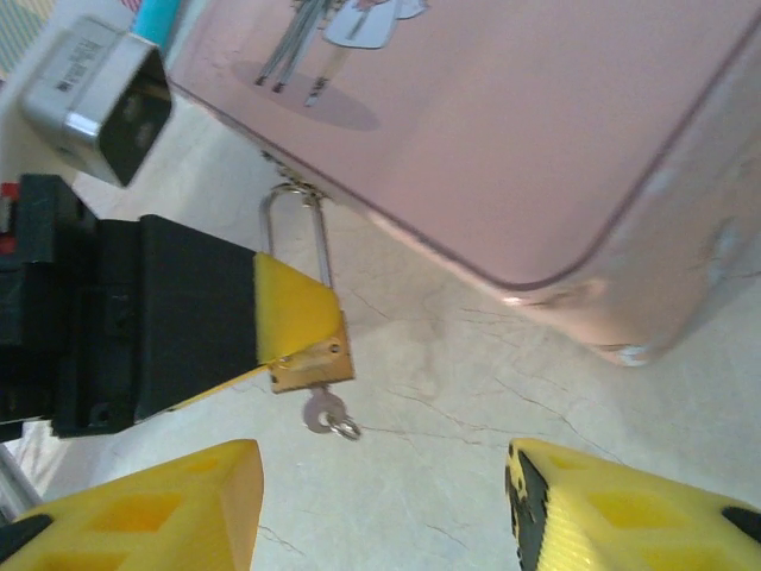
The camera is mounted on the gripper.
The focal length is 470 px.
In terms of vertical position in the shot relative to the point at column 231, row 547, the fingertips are further up.
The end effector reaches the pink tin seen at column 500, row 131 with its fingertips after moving 26 millimetres to the right, 58 millimetres up and 42 millimetres forward.
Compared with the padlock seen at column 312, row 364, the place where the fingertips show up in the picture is lower.
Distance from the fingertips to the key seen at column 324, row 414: 84 millimetres.
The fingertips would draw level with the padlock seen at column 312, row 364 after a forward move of 68 millimetres.
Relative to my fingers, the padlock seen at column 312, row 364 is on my left.
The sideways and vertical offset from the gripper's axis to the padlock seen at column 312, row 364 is 24 millimetres to the left and 25 millimetres down.
